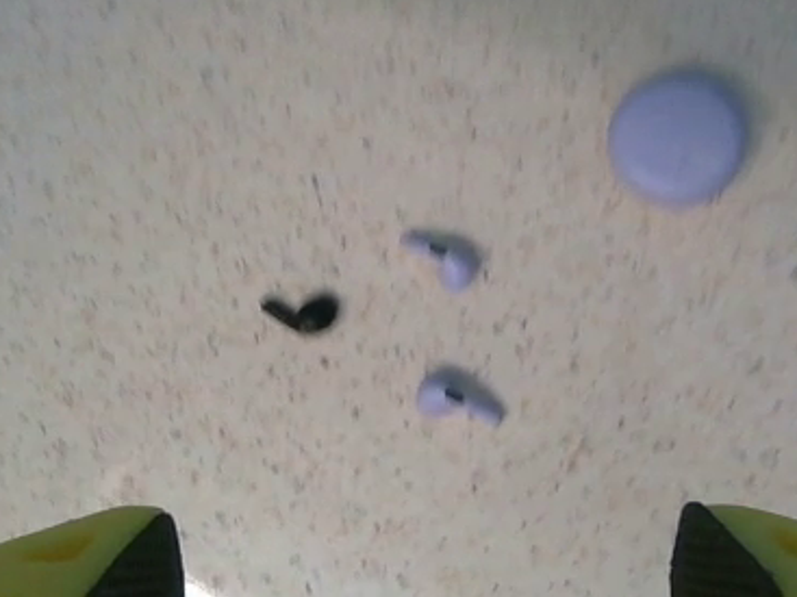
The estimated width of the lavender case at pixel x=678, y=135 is 5 cm.
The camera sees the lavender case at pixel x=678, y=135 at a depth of 31 cm.
